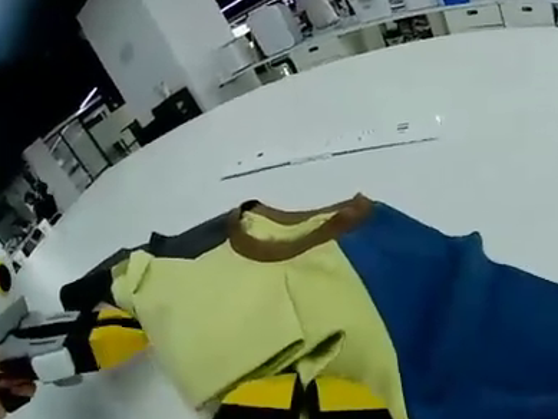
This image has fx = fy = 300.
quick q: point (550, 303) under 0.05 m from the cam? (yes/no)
no
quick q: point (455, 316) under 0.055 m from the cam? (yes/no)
no
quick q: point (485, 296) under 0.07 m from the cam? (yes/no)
no
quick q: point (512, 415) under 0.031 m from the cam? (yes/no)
no
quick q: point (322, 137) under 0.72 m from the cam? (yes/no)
yes
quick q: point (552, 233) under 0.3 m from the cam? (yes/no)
yes
